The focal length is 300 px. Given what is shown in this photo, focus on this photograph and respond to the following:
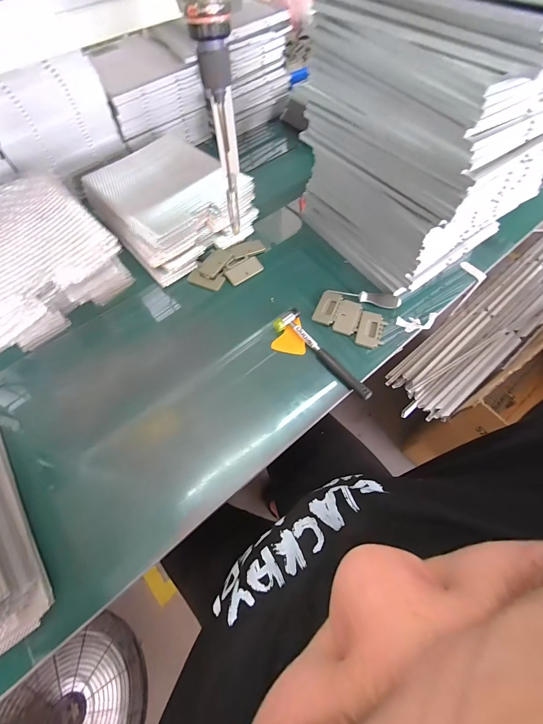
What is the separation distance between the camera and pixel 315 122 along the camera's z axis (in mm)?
549

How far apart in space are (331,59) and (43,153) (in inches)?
28.01

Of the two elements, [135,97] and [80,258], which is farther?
[135,97]

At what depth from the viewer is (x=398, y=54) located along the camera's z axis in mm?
397

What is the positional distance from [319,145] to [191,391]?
600mm

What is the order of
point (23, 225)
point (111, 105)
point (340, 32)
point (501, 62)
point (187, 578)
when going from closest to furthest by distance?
1. point (501, 62)
2. point (340, 32)
3. point (23, 225)
4. point (187, 578)
5. point (111, 105)

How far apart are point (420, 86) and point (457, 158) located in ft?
0.34

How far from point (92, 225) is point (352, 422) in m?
1.10

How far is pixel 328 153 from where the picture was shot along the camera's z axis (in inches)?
22.91

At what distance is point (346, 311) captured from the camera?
0.67 m

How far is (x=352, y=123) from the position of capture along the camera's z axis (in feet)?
1.63

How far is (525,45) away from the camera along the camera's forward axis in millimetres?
317

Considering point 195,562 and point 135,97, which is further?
point 135,97

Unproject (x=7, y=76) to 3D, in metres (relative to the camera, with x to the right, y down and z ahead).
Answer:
(-0.553, -0.597, 0.629)

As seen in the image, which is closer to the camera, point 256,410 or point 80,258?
point 80,258

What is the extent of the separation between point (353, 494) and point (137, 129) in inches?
41.32

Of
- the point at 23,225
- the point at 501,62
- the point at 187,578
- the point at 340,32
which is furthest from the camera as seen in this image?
the point at 187,578

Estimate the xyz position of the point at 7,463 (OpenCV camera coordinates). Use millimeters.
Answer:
(-465, 179, 529)

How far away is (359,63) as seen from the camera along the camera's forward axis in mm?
441

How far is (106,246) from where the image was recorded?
52.7 cm

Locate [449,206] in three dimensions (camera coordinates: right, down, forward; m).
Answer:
(0.258, -0.225, 0.435)

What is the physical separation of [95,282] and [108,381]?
0.733 ft

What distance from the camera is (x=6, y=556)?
421 millimetres
